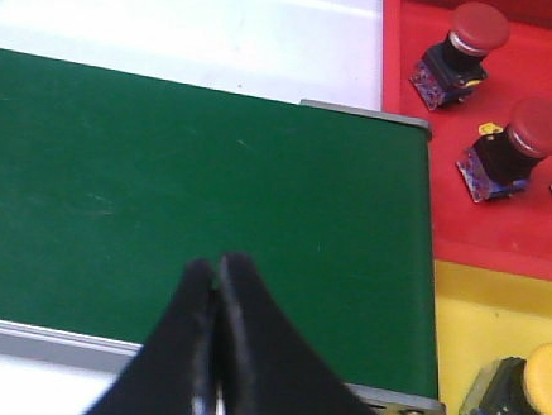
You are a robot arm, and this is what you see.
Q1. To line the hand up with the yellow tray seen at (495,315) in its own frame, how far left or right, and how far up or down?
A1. The gripper should go 0.165 m to the right and 0.161 m down.

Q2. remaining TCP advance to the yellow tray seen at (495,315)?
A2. Around 0.217 m forward.

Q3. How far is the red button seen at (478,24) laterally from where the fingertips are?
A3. Just about 0.162 m to the right.

